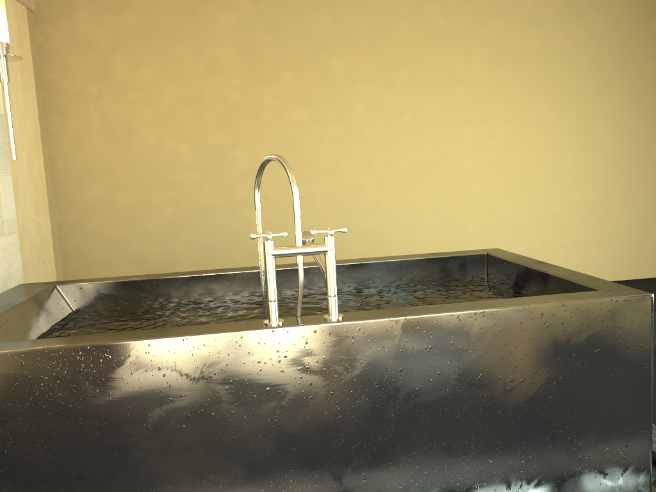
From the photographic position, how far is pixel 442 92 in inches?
193

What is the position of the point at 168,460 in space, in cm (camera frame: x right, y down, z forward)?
(-42, 59, 150)

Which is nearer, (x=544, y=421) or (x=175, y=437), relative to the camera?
(x=175, y=437)

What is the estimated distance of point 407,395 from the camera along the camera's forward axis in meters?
1.57

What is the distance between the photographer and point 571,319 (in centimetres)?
161

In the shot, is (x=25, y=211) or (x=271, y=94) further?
(x=271, y=94)

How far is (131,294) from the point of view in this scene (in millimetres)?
2398

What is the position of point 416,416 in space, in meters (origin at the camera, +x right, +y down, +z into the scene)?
(0.25, 0.50, 1.58)

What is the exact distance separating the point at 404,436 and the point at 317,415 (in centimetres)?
25

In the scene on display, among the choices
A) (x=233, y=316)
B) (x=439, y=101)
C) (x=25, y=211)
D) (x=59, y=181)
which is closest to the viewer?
(x=233, y=316)

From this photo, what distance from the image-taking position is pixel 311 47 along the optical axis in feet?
15.5

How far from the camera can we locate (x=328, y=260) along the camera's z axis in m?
1.53

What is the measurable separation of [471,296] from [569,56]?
12.1 feet

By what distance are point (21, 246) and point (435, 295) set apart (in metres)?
2.98

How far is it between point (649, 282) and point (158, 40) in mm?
4761

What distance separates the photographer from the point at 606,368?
5.36ft

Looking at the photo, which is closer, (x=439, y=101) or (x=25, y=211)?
(x=25, y=211)

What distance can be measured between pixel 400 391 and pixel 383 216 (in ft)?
11.3

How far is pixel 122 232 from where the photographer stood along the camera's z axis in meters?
4.68

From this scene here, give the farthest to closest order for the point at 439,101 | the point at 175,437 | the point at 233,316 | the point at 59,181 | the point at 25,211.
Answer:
the point at 439,101, the point at 59,181, the point at 25,211, the point at 233,316, the point at 175,437

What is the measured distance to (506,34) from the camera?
4915mm

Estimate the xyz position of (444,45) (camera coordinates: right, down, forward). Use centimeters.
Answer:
(100, -164, 486)

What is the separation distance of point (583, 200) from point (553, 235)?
421 mm
